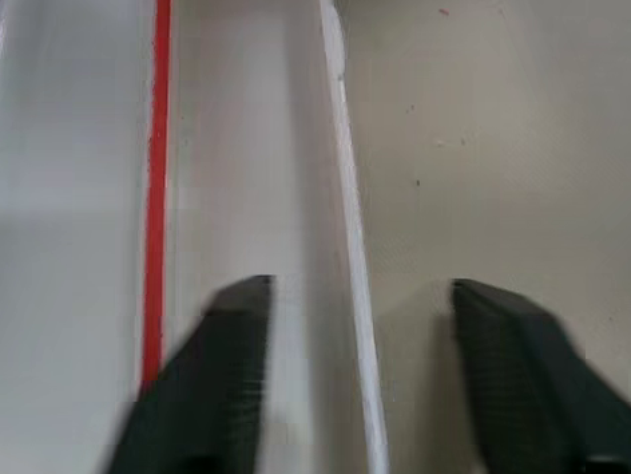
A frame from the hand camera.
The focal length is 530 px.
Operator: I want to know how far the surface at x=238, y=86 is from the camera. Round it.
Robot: 0.13 m
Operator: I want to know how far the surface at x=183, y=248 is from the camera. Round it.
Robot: 0.12 m
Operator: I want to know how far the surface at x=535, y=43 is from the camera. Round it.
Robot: 0.13 m
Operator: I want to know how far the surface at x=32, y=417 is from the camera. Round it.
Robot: 0.11 m
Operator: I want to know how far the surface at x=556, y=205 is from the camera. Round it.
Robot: 0.12 m
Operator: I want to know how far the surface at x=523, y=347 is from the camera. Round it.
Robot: 0.07 m
